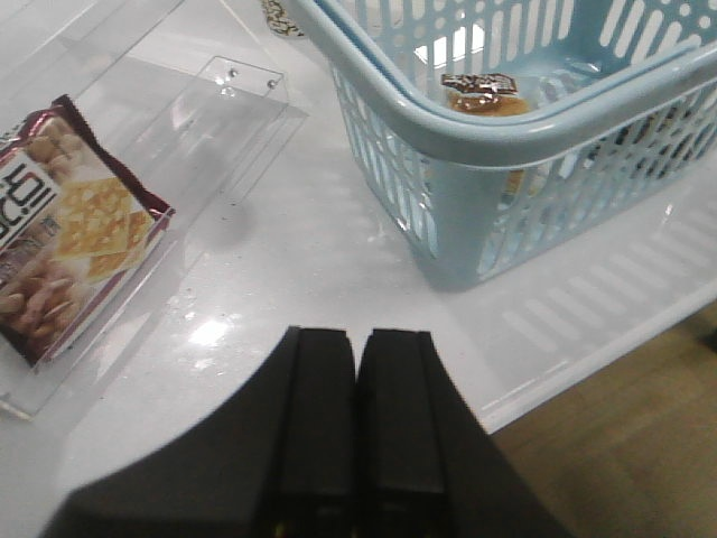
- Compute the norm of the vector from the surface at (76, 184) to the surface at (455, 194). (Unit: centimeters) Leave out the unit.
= 25
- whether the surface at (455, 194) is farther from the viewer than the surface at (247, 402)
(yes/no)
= Yes
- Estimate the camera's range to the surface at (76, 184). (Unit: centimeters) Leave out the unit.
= 37
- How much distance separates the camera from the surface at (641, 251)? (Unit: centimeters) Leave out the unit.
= 41
